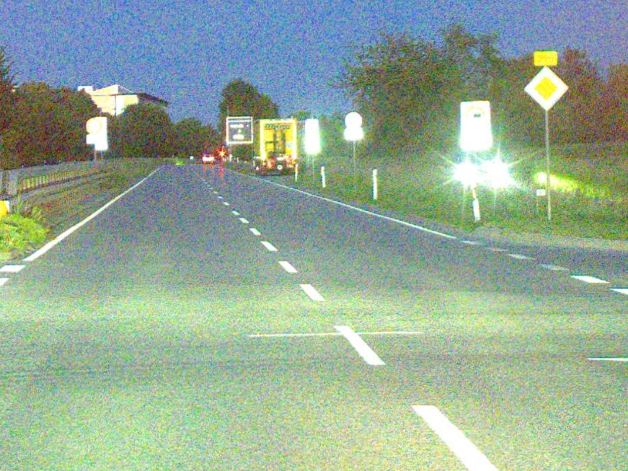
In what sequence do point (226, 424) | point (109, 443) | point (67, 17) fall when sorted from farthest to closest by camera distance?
point (67, 17) → point (226, 424) → point (109, 443)

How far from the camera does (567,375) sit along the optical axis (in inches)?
683

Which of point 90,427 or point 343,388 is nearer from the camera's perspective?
point 90,427

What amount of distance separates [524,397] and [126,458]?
3.98 m

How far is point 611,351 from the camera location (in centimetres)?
1933

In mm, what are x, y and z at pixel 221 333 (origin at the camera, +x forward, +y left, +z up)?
(20914, 779, -825)

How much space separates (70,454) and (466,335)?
881cm

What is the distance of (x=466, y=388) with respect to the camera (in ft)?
53.0

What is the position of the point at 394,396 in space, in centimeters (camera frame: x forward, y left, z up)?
(1563, -50, -100)

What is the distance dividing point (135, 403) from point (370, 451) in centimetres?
276

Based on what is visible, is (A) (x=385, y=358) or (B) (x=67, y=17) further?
(B) (x=67, y=17)

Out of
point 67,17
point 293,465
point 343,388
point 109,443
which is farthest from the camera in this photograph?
point 67,17

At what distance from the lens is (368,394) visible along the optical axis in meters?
15.8

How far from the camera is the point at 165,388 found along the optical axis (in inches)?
635

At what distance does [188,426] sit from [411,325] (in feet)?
26.6

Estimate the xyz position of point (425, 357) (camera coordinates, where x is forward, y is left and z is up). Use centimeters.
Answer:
(1878, -84, -92)

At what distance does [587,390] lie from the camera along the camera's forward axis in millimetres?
16293

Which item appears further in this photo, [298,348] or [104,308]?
[104,308]

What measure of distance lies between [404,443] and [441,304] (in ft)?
40.2

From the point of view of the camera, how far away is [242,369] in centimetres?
1754

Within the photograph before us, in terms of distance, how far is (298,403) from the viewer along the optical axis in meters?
15.1

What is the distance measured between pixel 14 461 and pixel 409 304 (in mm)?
13194

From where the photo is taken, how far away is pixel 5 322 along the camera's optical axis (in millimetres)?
22389
